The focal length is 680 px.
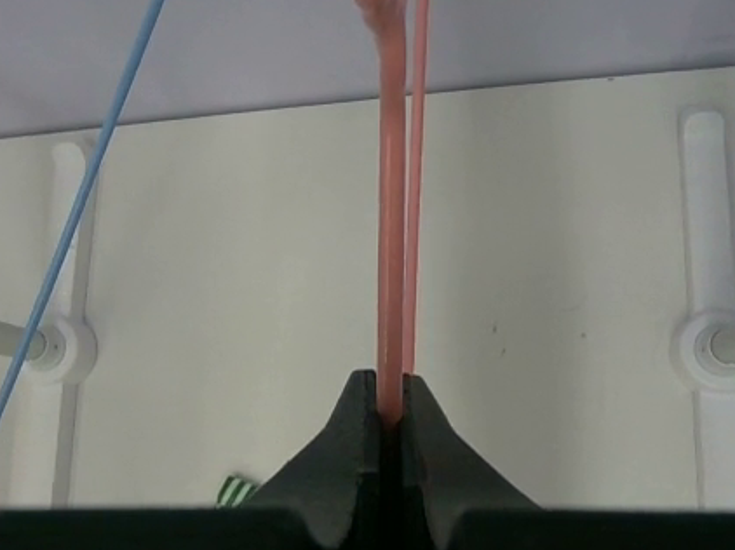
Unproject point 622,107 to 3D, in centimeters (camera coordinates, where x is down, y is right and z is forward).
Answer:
(-13.6, 20.7, 54.7)

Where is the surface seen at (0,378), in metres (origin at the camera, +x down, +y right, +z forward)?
(0.088, -0.312, 0.589)

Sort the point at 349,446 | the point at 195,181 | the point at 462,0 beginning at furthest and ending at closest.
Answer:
the point at 195,181, the point at 462,0, the point at 349,446

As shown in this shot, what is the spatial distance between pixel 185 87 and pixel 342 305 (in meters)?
0.220

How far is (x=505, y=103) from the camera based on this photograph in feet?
1.859

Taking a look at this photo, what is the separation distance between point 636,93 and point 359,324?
0.293m

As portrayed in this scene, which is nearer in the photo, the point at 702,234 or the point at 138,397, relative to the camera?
the point at 702,234

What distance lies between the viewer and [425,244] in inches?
21.60

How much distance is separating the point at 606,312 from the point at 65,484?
0.448 meters

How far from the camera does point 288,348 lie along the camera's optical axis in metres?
0.548

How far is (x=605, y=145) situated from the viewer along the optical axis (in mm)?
542

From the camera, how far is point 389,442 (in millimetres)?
104

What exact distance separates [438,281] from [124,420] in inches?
10.95

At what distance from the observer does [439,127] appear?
57.1cm

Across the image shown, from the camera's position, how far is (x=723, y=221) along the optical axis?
0.495m

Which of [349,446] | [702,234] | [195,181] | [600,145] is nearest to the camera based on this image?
[349,446]

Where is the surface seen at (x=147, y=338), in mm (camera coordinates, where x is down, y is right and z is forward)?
(53, -182, 572)

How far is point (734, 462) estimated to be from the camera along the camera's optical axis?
45.3cm

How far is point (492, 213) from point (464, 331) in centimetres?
9.8

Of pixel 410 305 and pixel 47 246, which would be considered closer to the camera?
pixel 410 305

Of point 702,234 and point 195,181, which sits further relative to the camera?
point 195,181

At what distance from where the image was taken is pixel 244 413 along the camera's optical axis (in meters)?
0.541
